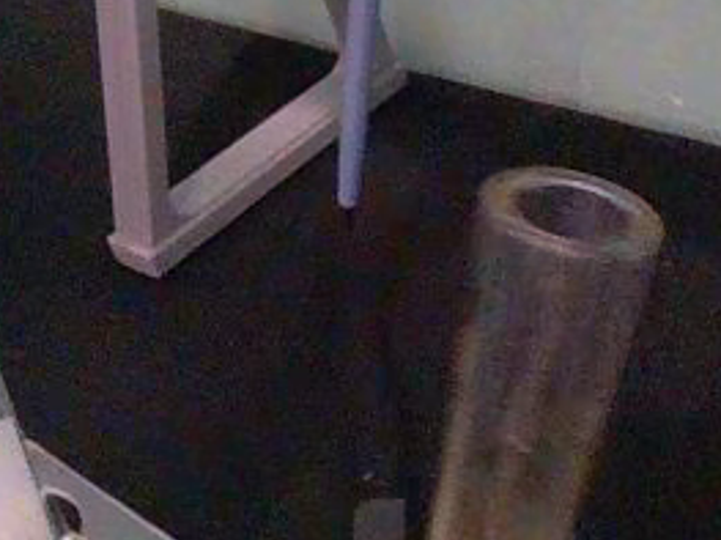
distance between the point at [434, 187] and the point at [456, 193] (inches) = 0.4
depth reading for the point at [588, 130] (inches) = 18.1
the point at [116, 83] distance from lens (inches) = 15.6
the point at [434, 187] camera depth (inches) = 17.5
